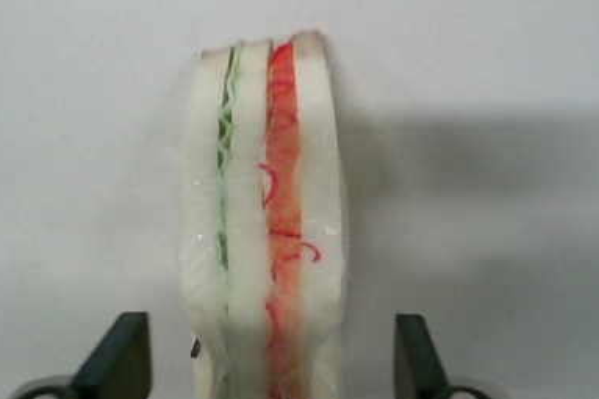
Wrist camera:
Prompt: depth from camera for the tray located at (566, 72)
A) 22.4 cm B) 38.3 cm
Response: A)

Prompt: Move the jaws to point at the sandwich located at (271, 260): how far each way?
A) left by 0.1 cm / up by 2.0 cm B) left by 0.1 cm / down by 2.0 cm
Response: A)

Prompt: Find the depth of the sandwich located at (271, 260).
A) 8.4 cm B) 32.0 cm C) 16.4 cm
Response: C)

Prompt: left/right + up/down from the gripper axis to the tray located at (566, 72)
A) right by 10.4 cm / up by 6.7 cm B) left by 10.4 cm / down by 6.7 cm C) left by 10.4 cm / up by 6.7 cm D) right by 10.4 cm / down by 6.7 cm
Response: A)

